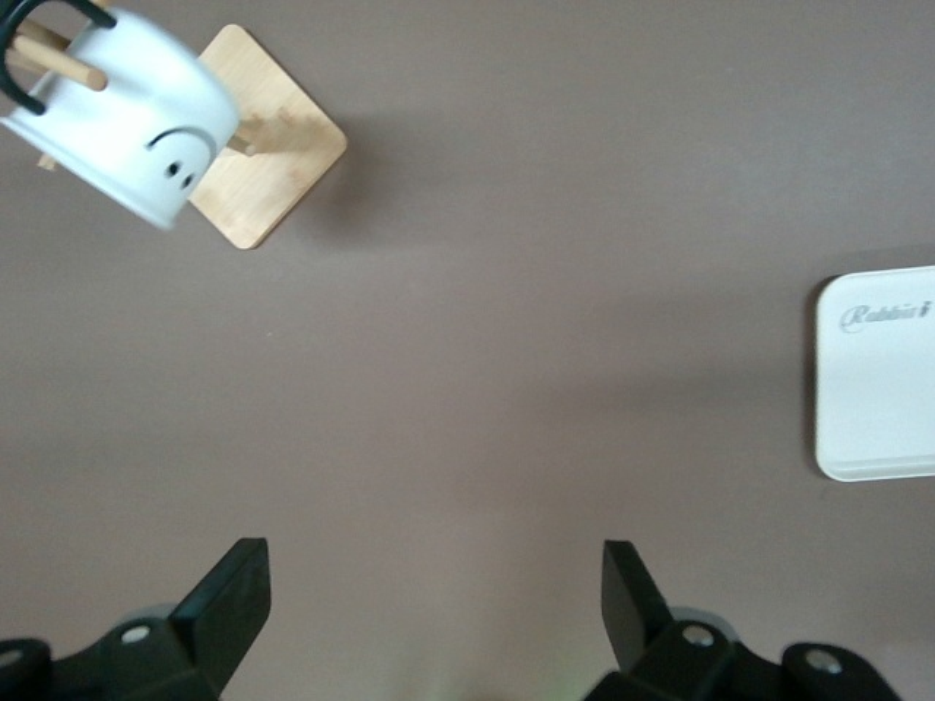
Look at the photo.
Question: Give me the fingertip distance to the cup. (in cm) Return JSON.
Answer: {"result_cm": 28.1}

